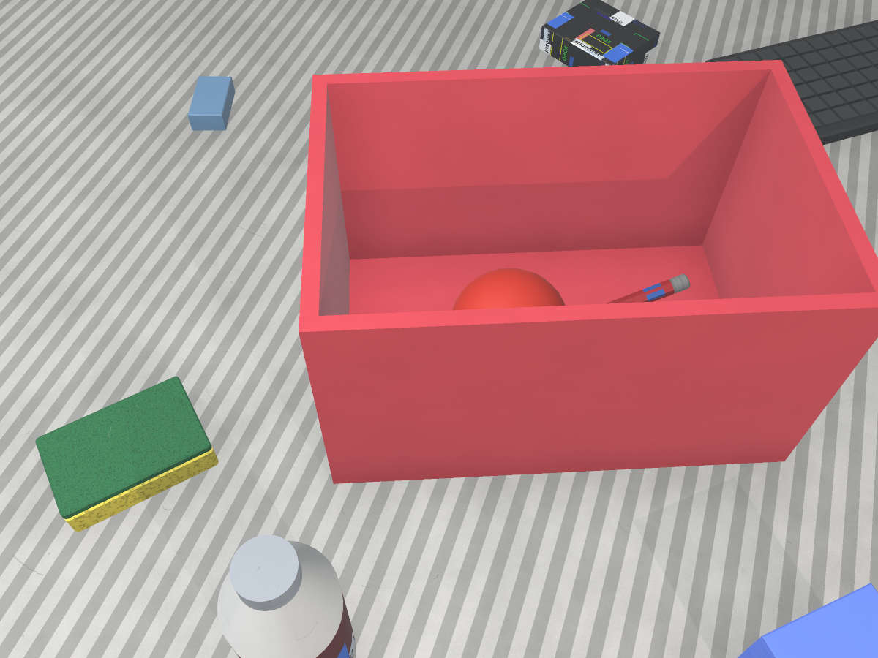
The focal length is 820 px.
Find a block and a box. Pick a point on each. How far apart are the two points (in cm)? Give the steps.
Block: pixel (211, 103), depth ≈ 73.5 cm
Box: pixel (598, 36), depth ≈ 78.1 cm
Gap across the image ≈ 36.2 cm
Depth gap = 78.1 - 73.5 = 4.6 cm
Straight-line distance = √(gap across the image² + depth gap²) = √(36.2² + 4.6²) = 36.5 cm
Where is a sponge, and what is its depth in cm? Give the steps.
Location: (124, 454)
Opposite edges: (102, 408), (145, 499)
Span in pixels = √((145 - 102)² + (499 - 408)²) = 101 px
Real span ≈ 6.7 cm
Distance from the camera = focal length × real span / span in pixels = 820 × 6.7 / 101 = 54.4 cm
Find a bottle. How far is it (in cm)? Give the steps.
Location: (284, 603)
Opposite edges: (219, 596), (342, 596)
Span in pixels = 342 - 219 = 123 px
Real span ≈ 5.8 cm
Distance from the camera = focal length × real span / span in pixels = 820 × 5.8 / 123 = 38.7 cm
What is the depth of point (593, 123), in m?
0.551
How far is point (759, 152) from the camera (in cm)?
54.6
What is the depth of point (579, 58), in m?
0.780
